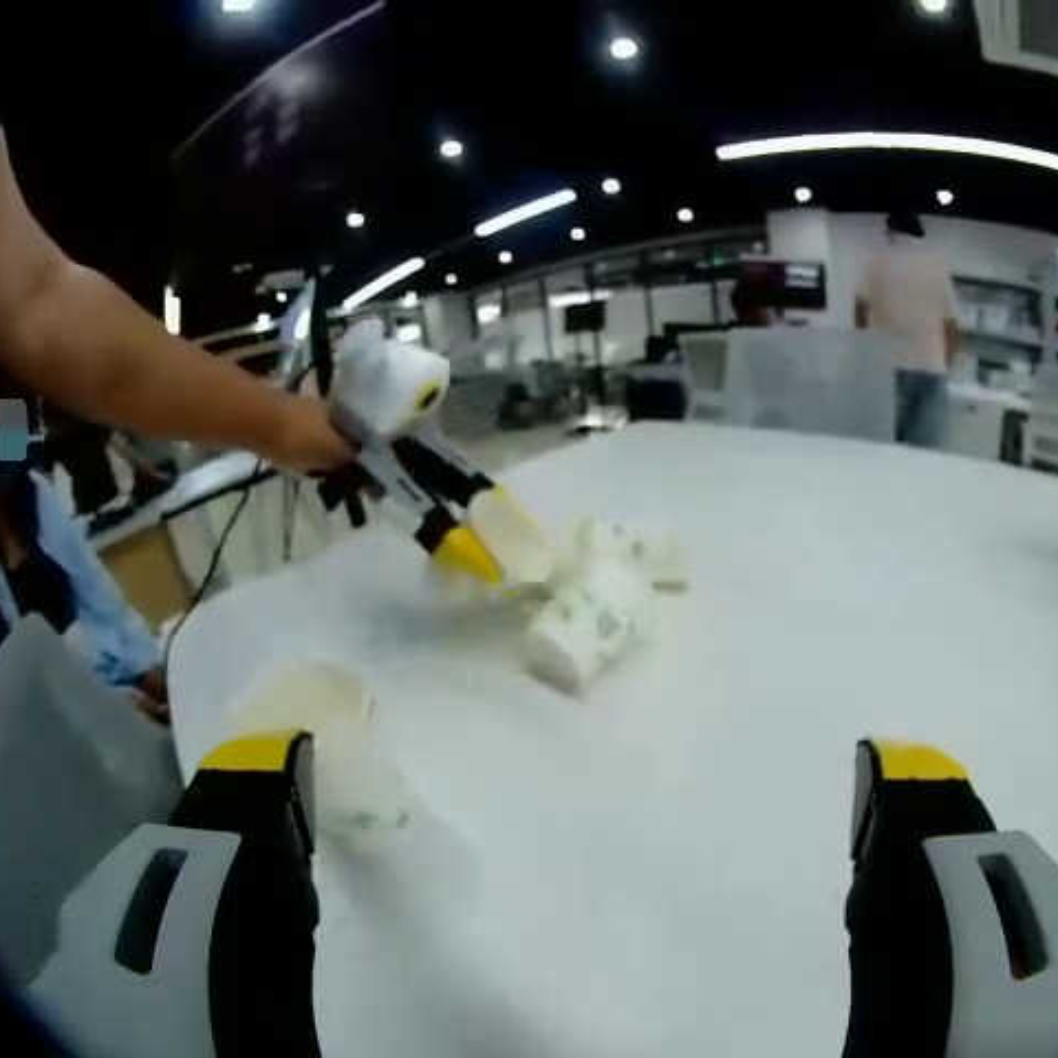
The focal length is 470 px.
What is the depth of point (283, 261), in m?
3.701
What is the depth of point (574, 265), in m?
5.187
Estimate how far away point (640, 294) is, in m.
5.208
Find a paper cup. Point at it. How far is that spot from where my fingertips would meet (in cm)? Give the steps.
Where the fingertips would meet: at (617, 726), depth ≈ 12.8 cm
Paper cup: at (596, 616), depth ≈ 32.3 cm
Forward = object depth - fingertip depth = 32.3 - 12.8 = 19.5 cm
Right of the fingertips ≈ 0.1 cm
Down from the fingertips ≈ 0.1 cm
Total distance = √(forward² + right² + down²) = √(19.5² + 0.1² + 0.1²) = 19.5 cm
